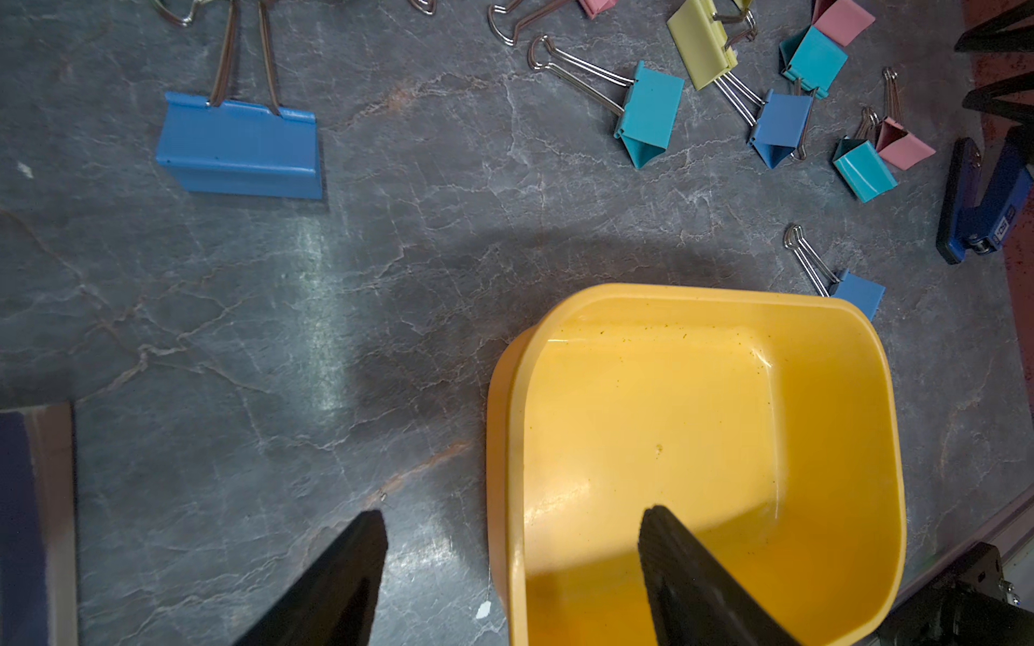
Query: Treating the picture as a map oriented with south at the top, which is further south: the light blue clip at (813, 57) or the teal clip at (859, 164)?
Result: the light blue clip
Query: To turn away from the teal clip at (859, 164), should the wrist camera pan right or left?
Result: left
